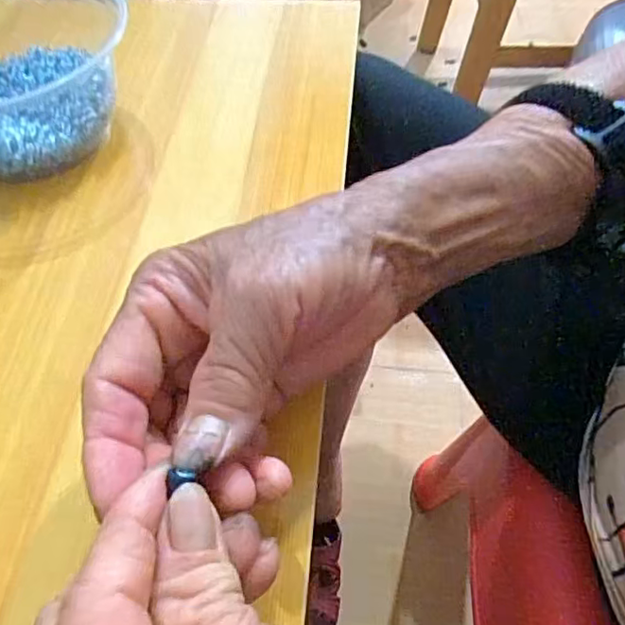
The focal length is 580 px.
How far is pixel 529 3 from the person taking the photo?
133.1cm

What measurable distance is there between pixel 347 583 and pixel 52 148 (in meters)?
0.552

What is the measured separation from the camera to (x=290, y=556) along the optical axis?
0.200 metres

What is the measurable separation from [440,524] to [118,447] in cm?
60.5

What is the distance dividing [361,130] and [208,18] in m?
0.135

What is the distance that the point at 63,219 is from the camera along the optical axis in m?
0.295

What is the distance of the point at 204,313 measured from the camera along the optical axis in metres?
0.189

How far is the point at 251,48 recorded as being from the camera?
0.404m

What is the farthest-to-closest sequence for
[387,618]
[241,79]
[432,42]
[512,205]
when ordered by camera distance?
1. [432,42]
2. [387,618]
3. [241,79]
4. [512,205]

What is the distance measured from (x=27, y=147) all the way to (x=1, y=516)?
0.616 feet

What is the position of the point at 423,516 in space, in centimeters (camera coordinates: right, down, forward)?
(12.9, 24.2, 69.9)

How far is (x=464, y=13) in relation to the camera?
4.124 ft

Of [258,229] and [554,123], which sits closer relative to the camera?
[258,229]

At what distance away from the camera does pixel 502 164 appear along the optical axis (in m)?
0.246

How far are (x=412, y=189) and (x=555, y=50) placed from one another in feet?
2.946

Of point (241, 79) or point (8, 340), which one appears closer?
point (8, 340)

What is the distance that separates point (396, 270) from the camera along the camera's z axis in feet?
0.704

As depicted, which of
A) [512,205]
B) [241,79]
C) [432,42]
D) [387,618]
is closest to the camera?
[512,205]

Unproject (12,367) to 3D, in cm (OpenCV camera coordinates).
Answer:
(-13.1, 2.4, 24.2)

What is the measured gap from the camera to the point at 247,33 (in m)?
0.411

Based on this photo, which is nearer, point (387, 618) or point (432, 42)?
point (387, 618)

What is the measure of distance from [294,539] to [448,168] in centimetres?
15.2

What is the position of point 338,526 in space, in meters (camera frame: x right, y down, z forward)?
(0.027, 0.242, 0.656)
